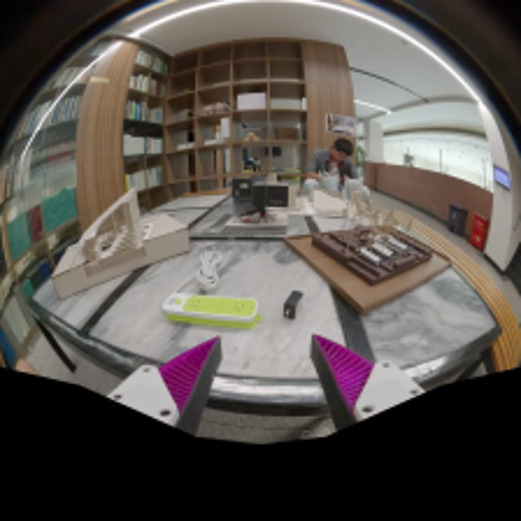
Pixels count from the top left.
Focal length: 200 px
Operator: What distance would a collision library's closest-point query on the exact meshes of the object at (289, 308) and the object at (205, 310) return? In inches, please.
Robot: About 1.9 inches.
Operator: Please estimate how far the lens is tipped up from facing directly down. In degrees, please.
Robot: About 62°.
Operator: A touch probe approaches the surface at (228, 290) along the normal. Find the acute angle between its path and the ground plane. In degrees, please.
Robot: About 90°.
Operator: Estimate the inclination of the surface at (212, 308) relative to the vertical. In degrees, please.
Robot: About 88°.
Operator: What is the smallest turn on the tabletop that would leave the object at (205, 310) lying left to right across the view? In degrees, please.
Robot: About 4°.
